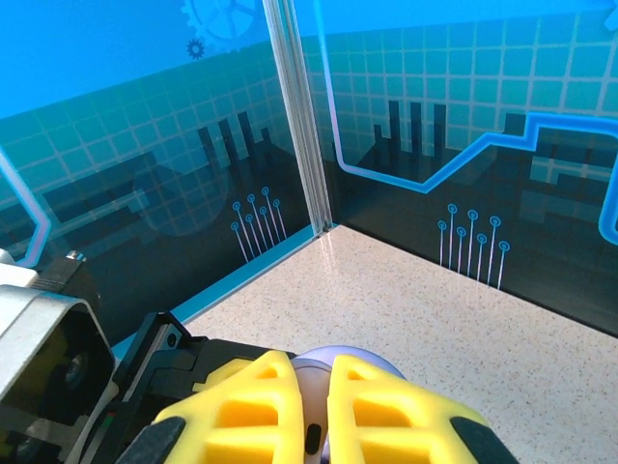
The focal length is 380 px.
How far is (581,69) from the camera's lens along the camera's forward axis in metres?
0.411

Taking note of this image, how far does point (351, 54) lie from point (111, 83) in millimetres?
387

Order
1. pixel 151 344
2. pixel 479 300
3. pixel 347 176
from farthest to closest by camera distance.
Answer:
pixel 347 176
pixel 479 300
pixel 151 344

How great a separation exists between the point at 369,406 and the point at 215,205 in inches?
28.05

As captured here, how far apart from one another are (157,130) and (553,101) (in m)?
0.579

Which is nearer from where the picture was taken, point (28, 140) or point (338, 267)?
point (28, 140)

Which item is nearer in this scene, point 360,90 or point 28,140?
point 28,140

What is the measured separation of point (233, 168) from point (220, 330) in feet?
1.018

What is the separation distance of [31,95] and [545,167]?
2.287ft

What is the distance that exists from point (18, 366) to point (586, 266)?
609 mm

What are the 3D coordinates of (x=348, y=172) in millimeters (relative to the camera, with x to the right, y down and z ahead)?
(79, -133, 796)

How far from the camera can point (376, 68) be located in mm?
619

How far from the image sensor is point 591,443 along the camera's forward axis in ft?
1.363

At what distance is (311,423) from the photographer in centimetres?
8.7

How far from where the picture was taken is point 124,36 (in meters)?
0.560

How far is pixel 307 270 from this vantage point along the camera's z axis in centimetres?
76.9

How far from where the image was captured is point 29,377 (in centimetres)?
8.7

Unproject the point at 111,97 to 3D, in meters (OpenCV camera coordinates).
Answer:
(-0.305, -0.213, 0.575)

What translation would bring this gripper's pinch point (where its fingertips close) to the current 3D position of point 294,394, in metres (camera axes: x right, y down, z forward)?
(-0.004, -0.005, -0.023)

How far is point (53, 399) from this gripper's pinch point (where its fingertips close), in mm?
70

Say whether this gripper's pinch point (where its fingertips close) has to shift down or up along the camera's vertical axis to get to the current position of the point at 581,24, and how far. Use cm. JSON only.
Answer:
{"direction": "up", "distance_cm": 25.7}

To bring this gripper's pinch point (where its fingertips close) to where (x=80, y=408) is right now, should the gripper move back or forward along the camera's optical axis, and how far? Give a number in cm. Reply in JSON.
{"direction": "forward", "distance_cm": 2.2}

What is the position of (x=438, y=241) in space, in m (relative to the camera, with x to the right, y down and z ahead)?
(0.234, 0.010, 0.689)

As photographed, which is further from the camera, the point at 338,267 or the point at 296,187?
the point at 296,187

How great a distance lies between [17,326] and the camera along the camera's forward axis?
89 mm

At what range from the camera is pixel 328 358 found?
0.119m

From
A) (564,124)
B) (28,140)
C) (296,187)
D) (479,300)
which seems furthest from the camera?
(296,187)
